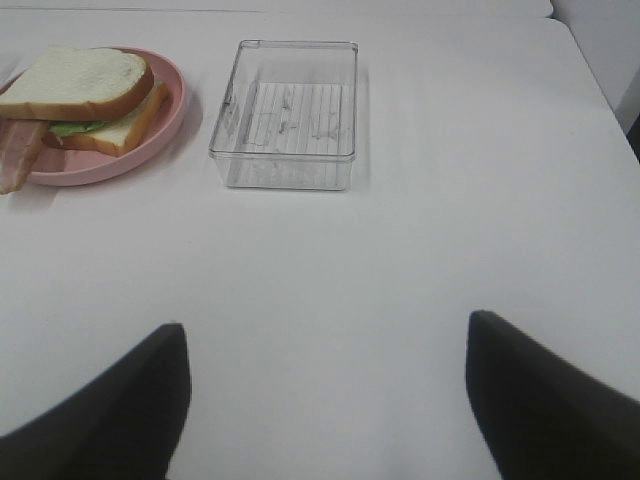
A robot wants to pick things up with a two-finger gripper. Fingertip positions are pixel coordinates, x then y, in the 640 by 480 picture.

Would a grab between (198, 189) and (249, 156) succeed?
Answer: Yes

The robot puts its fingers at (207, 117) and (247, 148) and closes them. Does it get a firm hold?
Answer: Yes

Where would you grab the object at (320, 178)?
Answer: [[203, 157], [240, 145]]

